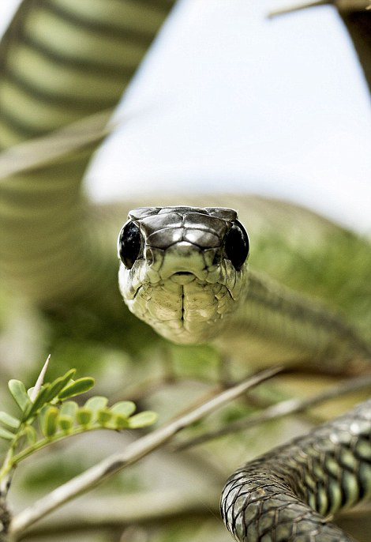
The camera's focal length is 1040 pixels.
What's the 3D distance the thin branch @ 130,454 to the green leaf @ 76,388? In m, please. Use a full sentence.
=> The real-world distance between the thin branch @ 130,454 and the green leaf @ 76,388 is approximately 0.019 meters.
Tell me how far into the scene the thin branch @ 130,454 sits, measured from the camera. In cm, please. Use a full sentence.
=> The camera sees the thin branch @ 130,454 at a depth of 19.7 centimeters.
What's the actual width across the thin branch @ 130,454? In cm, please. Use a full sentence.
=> A gripper closing on the thin branch @ 130,454 needs an opening of about 0.3 centimeters.
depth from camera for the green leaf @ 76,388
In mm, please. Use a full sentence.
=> Along the camera's viewing axis, the green leaf @ 76,388 is 187 millimeters out.
